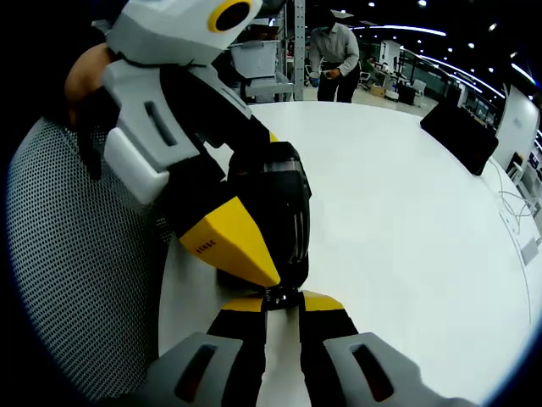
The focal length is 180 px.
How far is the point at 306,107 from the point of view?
1.235 feet

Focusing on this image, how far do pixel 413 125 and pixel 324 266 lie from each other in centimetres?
49.5

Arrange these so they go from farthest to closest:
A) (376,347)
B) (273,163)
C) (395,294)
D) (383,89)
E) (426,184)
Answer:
(383,89) > (426,184) > (395,294) > (273,163) > (376,347)

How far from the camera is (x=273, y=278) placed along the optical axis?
8.1 cm

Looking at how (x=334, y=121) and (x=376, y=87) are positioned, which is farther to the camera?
(x=376, y=87)

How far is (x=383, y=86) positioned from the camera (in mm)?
3208

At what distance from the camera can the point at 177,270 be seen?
0.448 feet

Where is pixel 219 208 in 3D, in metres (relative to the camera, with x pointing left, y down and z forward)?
(0.021, 0.000, 0.065)

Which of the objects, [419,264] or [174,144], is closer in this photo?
[174,144]

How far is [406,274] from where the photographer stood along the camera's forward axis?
4.84 inches

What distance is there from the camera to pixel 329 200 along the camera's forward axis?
7.18 inches

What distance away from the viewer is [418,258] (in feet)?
0.428

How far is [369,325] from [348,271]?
0.161 feet

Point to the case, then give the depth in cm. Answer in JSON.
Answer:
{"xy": [284, 213], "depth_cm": 8.5}

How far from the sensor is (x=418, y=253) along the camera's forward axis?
5.25 inches

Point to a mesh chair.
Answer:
(77,281)

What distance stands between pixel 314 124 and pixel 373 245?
0.826ft

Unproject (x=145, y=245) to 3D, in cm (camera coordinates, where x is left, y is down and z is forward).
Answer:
(13.4, 3.8, 14.4)

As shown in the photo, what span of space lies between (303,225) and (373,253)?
94 mm
